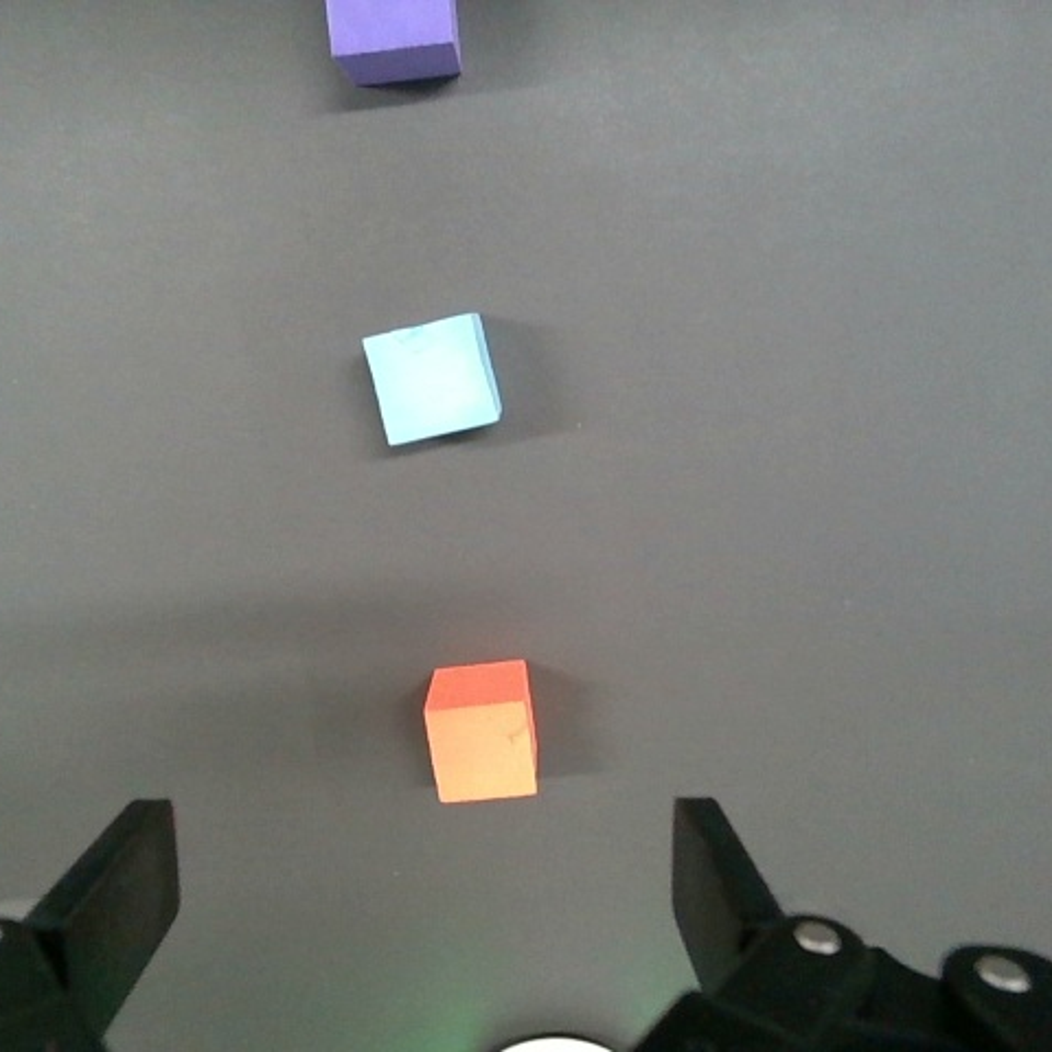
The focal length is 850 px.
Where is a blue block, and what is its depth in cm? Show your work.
Position in the image: (430, 378)
Edge pixels: (376, 394), (491, 366)
Size in pixels = sqrt((491 - 376)**2 + (394 - 366)**2) = 118 px
True size ~ 6.2 cm
Depth = focal length * true size / size in pixels = 850 * 6.2 / 118 = 44.7 cm
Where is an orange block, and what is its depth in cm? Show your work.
Position in the image: (485, 733)
Edge pixels: (474, 666), (488, 801)
Size in pixels = sqrt((488 - 474)**2 + (801 - 666)**2) = 136 px
True size ~ 8.2 cm
Depth = focal length * true size / size in pixels = 850 * 8.2 / 136 = 51.2 cm
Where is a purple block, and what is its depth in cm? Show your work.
Position in the image: (395, 38)
Edge pixels: (329, 43), (459, 43)
Size in pixels = 459 - 329 = 130 px
True size ~ 6.3 cm
Depth = focal length * true size / size in pixels = 850 * 6.3 / 130 = 41.2 cm
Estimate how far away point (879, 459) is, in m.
0.499
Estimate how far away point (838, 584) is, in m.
0.519
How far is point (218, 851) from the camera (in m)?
0.602
